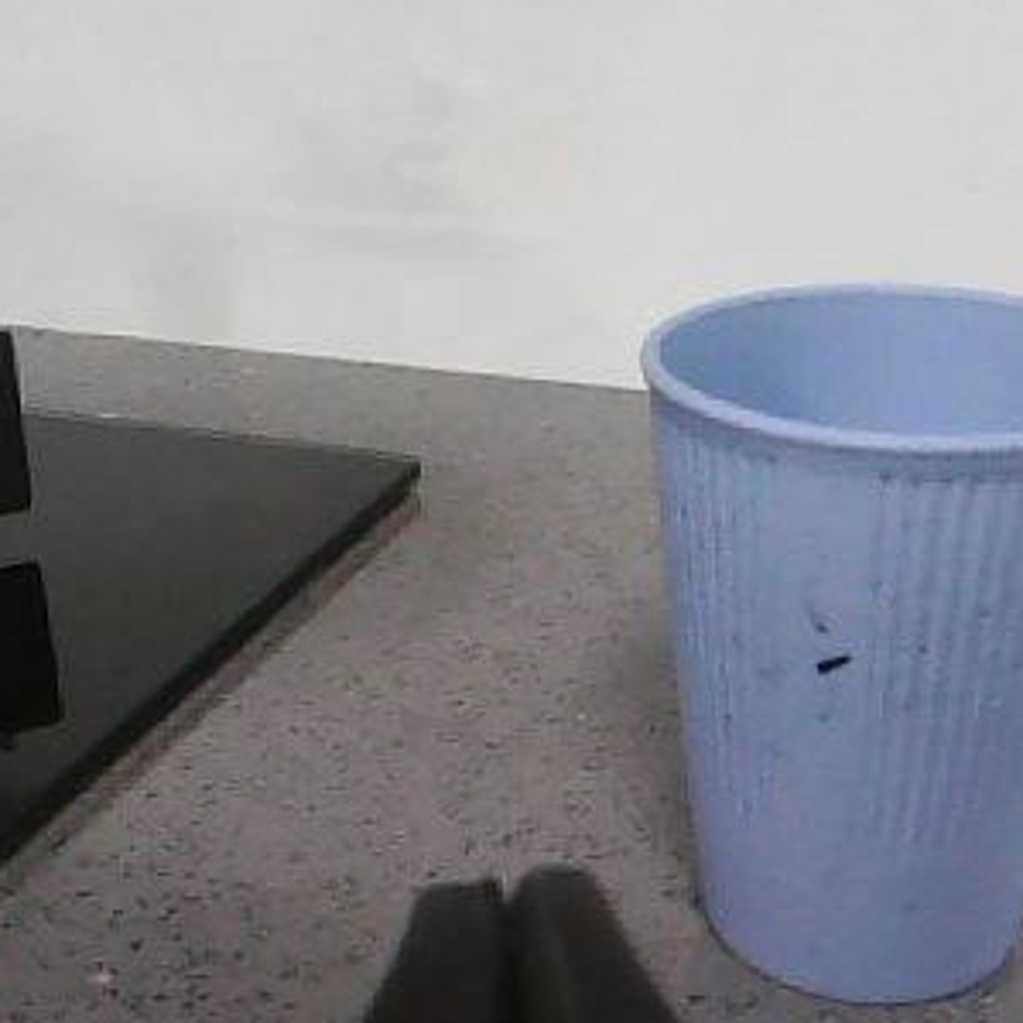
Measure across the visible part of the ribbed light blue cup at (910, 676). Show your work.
Physical size ≈ 12.5 cm
Endpoints: (910, 289), (910, 997)
Size in pixels = 997 - 289 = 708 px
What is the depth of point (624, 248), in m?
0.572
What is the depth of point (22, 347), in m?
0.642
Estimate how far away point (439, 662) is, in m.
0.410
